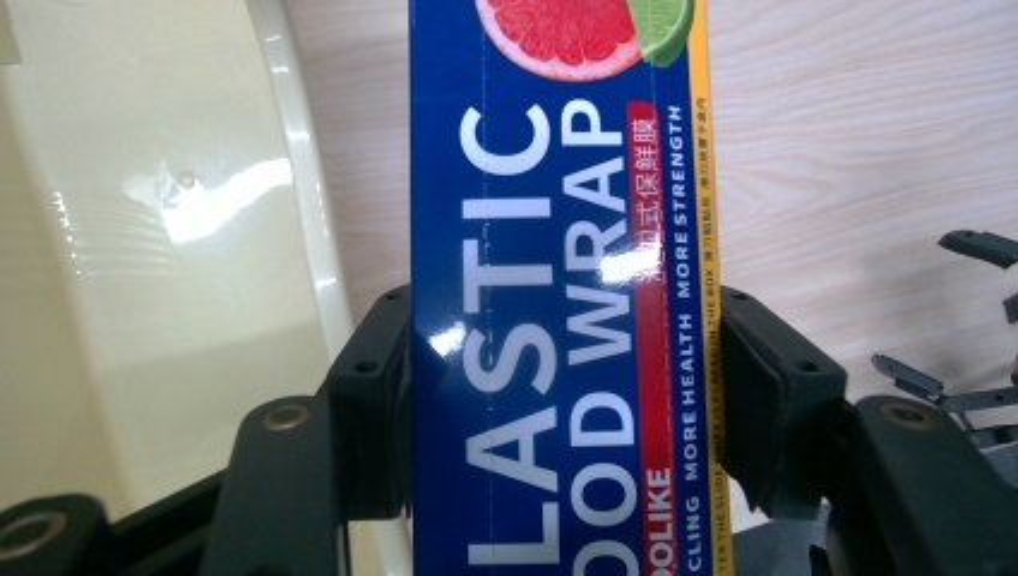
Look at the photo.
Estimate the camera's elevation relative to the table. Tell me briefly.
The camera is 32.1 centimetres above the table.
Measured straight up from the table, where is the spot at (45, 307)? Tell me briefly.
The spot at (45, 307) is 1.8 centimetres above the table.
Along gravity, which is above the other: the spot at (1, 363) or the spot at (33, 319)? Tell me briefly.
Of the spot at (1, 363) and the spot at (33, 319), the spot at (1, 363) is higher.
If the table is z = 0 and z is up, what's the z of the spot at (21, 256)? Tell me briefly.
The spot at (21, 256) is 2.1 centimetres above the table.
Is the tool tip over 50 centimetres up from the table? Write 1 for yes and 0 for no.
0
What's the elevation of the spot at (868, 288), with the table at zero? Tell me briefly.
The spot at (868, 288) is 0.0 centimetres above the table.
